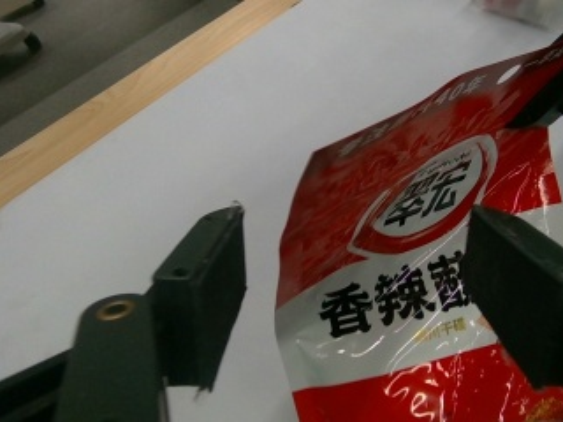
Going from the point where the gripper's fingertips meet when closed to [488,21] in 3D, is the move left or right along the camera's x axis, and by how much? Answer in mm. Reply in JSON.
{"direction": "right", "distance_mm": 193}

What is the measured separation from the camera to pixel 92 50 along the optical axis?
1554 millimetres

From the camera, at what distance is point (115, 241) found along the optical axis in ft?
0.97

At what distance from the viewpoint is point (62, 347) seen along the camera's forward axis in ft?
0.84

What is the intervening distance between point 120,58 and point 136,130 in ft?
4.38

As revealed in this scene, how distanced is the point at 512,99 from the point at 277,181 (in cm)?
17.6

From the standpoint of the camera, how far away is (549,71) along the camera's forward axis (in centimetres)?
15.4

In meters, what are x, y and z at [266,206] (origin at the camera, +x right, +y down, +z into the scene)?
(-0.010, -0.003, 0.291)

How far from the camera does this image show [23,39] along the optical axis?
1.57 meters

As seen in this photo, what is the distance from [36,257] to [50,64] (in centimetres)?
154.6

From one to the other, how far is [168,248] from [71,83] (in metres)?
1.44

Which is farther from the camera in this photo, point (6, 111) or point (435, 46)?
point (6, 111)

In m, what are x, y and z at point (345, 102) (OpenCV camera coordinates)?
(0.058, -0.097, 0.338)

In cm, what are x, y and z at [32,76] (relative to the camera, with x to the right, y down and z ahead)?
(-92.5, -50.4, 150.7)

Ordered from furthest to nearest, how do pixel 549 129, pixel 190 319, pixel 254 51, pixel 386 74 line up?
pixel 254 51, pixel 386 74, pixel 549 129, pixel 190 319

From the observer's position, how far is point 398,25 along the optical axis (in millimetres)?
388

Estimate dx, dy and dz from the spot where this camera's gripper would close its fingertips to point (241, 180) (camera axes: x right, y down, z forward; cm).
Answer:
(-5.0, -3.2, 19.6)

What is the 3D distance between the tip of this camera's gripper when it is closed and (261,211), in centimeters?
18.0

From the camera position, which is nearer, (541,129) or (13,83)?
(541,129)

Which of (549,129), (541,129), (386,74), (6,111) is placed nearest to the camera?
(541,129)

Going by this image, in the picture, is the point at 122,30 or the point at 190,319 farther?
the point at 122,30

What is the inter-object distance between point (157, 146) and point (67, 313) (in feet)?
0.49

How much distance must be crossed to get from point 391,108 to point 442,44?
0.10 metres

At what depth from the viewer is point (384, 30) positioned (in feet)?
1.27

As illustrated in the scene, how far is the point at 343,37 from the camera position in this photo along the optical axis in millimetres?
390

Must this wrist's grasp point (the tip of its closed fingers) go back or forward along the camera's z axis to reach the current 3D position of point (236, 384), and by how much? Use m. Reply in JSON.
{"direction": "forward", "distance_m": 0.115}

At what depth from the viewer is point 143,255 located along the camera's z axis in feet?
0.93
